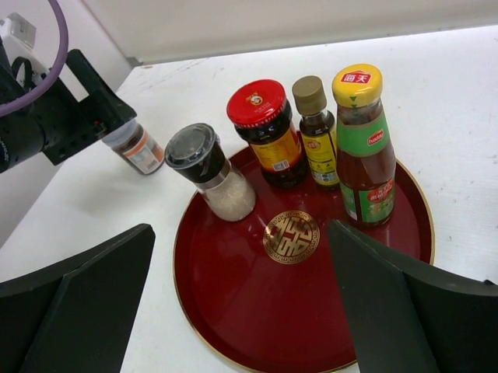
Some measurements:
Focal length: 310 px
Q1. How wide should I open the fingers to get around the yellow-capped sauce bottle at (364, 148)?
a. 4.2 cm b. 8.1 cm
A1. a

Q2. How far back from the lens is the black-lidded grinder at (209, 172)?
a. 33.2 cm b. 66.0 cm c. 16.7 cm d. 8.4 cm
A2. a

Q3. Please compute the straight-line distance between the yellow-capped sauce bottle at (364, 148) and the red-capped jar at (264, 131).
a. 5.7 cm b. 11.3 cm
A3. b

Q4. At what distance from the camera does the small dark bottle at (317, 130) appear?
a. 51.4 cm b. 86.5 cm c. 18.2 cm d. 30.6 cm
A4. d

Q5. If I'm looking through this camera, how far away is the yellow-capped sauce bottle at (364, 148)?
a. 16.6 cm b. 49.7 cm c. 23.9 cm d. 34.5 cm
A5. c

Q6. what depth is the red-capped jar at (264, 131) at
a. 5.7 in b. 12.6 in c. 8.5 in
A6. b

